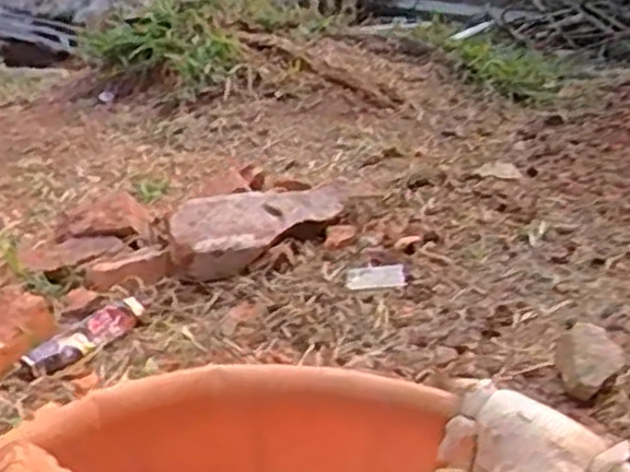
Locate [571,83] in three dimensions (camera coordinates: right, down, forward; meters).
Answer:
(0.391, -0.233, 1.216)

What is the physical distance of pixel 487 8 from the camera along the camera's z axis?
1.97 meters

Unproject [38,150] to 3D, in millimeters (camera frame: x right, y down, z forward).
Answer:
(-395, -123, 1178)

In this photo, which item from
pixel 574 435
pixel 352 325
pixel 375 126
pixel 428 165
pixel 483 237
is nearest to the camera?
pixel 574 435

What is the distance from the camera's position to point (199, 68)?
123.8cm

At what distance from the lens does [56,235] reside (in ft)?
2.68

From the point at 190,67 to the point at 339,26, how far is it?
11.04 inches

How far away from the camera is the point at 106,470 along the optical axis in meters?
0.41

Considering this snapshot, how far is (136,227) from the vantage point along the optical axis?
81.4 cm

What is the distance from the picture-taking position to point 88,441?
407mm

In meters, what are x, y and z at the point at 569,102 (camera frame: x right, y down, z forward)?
(0.371, -0.196, 1.165)

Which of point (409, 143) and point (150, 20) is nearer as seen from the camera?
point (409, 143)

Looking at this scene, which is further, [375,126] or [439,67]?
[439,67]

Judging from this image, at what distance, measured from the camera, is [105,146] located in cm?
118.2

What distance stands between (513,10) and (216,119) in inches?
41.14

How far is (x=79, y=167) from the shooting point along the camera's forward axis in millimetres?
1095

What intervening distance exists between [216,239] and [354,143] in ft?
1.18

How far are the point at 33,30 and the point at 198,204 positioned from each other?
1821 mm

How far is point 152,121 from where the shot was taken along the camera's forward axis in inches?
48.31

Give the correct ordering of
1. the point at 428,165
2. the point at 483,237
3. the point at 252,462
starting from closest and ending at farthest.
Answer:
the point at 252,462 < the point at 483,237 < the point at 428,165

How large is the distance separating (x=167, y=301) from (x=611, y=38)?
125.0cm

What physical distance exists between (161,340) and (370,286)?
7.47 inches

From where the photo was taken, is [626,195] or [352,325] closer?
[352,325]
